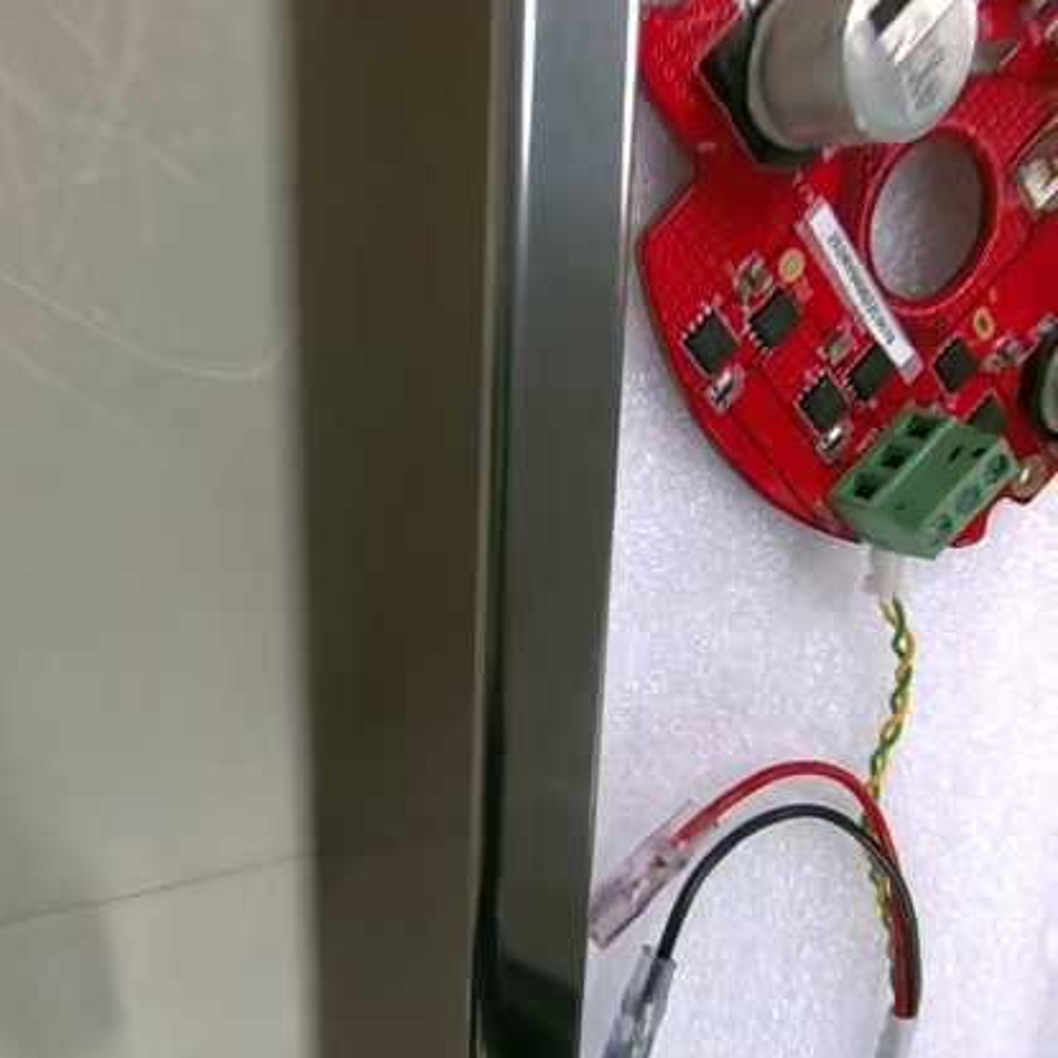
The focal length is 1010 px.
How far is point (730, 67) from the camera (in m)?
0.116
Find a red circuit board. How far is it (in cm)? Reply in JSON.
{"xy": [1008, 291], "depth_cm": 14.3}
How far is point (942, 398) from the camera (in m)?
0.144
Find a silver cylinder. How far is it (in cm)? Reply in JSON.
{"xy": [931, 42], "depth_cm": 10.9}
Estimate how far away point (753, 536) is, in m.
0.142
